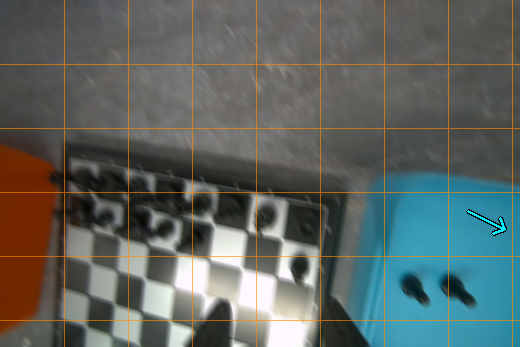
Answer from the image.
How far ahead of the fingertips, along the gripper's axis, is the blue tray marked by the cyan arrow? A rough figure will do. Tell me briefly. Around 7 cm to go.
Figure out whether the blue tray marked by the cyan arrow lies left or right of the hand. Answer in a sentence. Pretty sure it's right.
